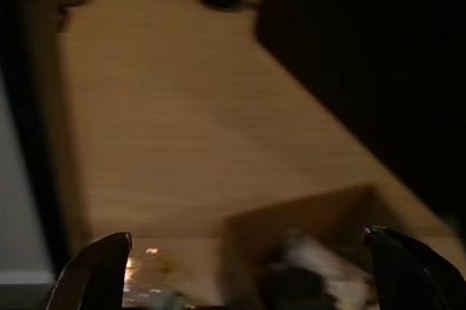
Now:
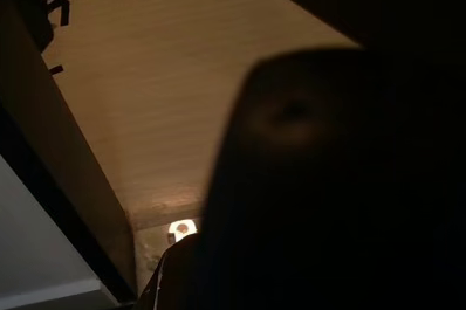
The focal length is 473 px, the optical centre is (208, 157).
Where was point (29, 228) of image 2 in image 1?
[4, 200]
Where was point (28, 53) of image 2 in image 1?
[53, 31]
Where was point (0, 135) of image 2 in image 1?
[17, 93]
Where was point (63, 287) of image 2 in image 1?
[12, 274]
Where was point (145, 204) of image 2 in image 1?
[108, 215]
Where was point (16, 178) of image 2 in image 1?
[14, 142]
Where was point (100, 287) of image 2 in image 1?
[50, 281]
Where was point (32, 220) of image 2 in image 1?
[10, 191]
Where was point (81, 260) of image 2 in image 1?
[40, 248]
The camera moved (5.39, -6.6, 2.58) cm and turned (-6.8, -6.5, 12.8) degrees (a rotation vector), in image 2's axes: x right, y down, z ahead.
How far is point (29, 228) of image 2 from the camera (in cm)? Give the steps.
Same point in image 1: (4, 200)
Lens distortion: small
Corrected for the turn = (4, 200) rotated by (6.8, 6.5, -12.8) degrees = (74, 180)
Parallax in y = 180 - 228 = -48 px
Pixels from centre = 180 - 157 = 23 px
Depth = (focal length * move down - pixels from centre * move ahead) / parallax = (473 * (-6.6) - 23 * 2.58) / (-48) = (-3121.8 - 59.34) / (-48) = -3181.14 / (-48) = 66.3 cm
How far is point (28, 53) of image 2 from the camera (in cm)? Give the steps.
Same point in image 1: (53, 31)
Lens distortion: small
Corrected for the turn = (53, 31) rotated by (6.8, 6.5, -12.8) degrees = (76, 7)
Parallax in x = 76 - 28 = 48 px
Pixels from centre = 76 - 208 = -132 px
Depth = (focal length * move right - pixels from centre * move ahead) / parallax = (473 * 5.39 - (-132) * 2.58) / 48 = (2549.47 - (-340.56)) / 48 = 2890.03 / 48 = 60.2 cm
